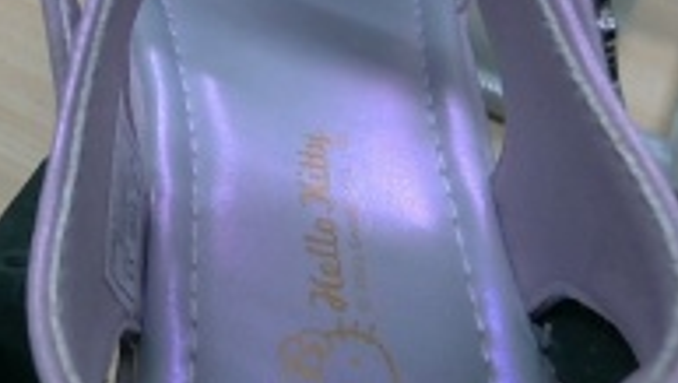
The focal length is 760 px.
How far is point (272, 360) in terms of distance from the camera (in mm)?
89

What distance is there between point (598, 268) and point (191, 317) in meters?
0.04

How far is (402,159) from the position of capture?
0.10 m

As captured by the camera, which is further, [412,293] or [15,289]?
[412,293]

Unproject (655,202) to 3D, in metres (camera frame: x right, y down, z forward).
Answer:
(0.028, 0.001, 0.073)

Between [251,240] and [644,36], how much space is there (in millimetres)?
189

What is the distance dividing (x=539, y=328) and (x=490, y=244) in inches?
0.46

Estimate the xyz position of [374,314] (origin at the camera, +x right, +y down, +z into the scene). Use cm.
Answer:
(0.4, 1.5, 9.3)

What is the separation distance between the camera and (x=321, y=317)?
92 mm

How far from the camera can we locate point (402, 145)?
10.4 centimetres

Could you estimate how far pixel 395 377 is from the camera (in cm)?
8.9

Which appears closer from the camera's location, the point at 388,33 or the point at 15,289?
the point at 15,289

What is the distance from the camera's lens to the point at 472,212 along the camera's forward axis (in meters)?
0.10

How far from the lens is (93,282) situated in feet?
0.24

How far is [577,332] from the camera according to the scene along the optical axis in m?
0.09

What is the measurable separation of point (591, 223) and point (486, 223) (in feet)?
0.06

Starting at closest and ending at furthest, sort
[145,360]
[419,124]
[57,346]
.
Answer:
[57,346], [145,360], [419,124]

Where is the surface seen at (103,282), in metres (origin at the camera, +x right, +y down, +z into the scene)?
(-0.024, 0.009, 0.077)

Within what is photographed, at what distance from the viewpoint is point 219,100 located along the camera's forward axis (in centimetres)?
10.5

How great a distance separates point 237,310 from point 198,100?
3.1 centimetres

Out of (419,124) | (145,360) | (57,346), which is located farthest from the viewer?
(419,124)

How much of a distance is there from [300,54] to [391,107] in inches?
0.64

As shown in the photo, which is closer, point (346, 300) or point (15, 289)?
point (15, 289)
